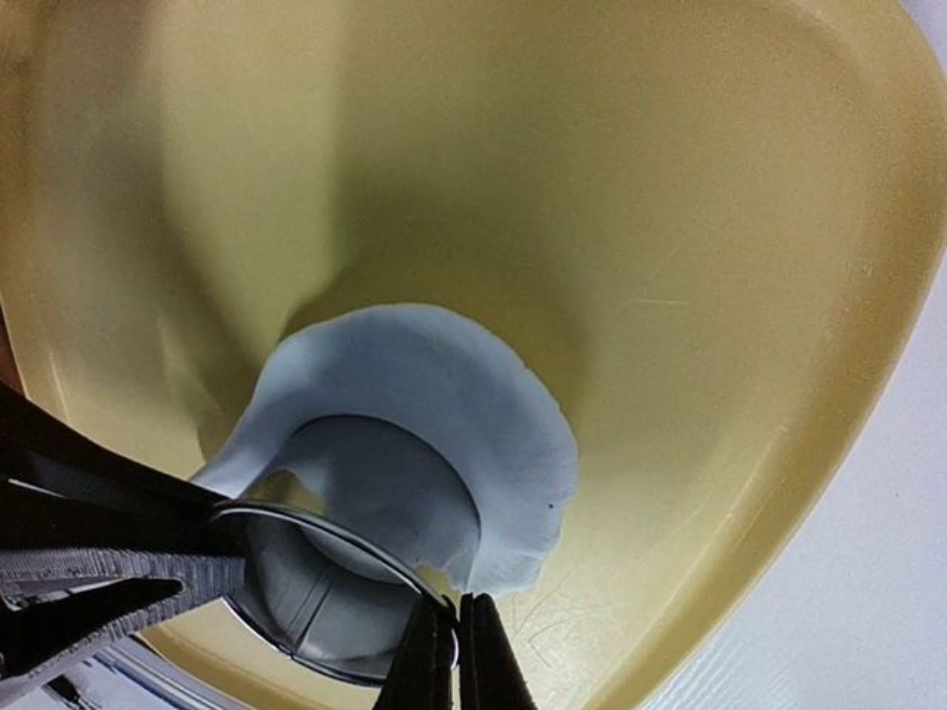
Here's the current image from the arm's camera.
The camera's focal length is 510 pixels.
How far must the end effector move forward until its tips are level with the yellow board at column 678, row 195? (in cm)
1.2 cm
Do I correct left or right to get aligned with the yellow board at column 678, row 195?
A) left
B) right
B
